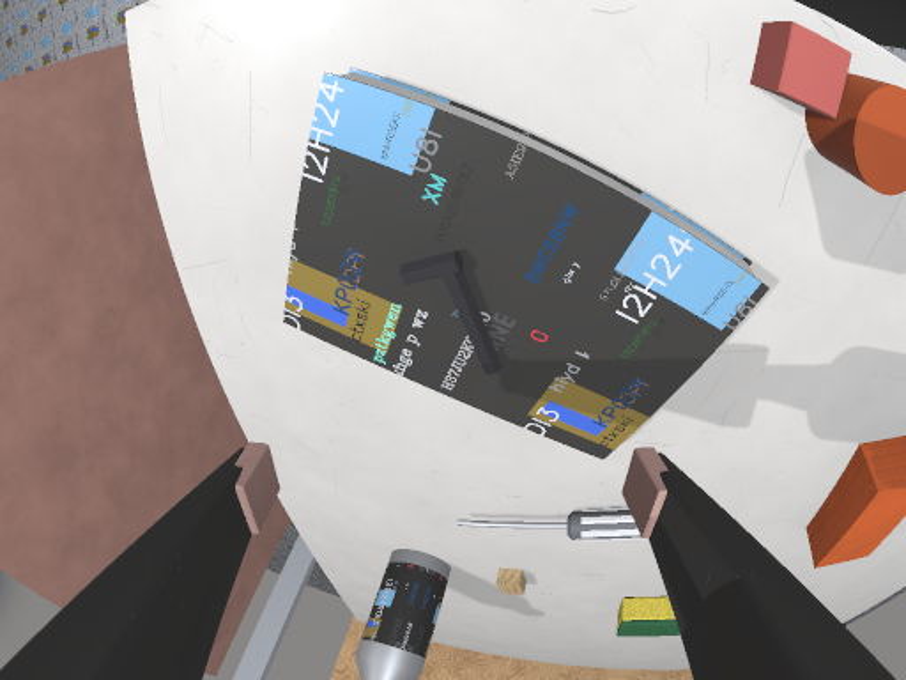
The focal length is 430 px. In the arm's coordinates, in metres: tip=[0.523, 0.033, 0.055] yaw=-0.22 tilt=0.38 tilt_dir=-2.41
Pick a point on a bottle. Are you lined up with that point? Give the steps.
Bottle: at (402, 617)
Spot straight below the gripper: (493, 327)
Error right in the picture ≈ -0.049 m
Error up in the picture ≈ -0.301 m
Picture right, in the arm's axes = (cos(yaw), sin(yaw)) = (cos(-0.22), sin(-0.22)) = (0.976, -0.218)
Picture up, in the arm's axes = (-sin(yaw), cos(yaw)) = (0.218, 0.976)
Move = error right * picture right + error up * picture up = -0.049 * (0.976, -0.218) + (-0.301) * (0.218, 0.976) = (-0.113, -0.283) m
New position = tip + move = (0.523, 0.033) + (-0.113, -0.283) = (0.410, -0.250) m
Distance to move = sqrt((-0.113)^2 + (-0.283)^2) = 0.305 m
Lined up (within 0.02 m)? 0.305 >= 0.02, so no
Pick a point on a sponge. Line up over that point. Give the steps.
Sponge: at (646, 617)
Spot straight below the gripper: (493, 327)
Error right in the picture ≈ 0.191 m
Error up in the picture ≈ -0.332 m
Picture right, in the arm's axes = (cos(yaw), sin(yaw)) = (cos(-0.22), sin(-0.22)) = (0.976, -0.218)
Picture up, in the arm's axes = (-sin(yaw), cos(yaw)) = (0.218, 0.976)
Move = error right * picture right + error up * picture up = 0.191 * (0.976, -0.218) + (-0.332) * (0.218, 0.976) = (0.114, -0.366) m
New position = tip + move = (0.523, 0.033) + (0.114, -0.366) = (0.637, -0.333) m
Distance to move = sqrt(0.114^2 + (-0.366)^2) = 0.383 m
Lined up before moving (within 0.02 m)? 0.383 >= 0.02, so no
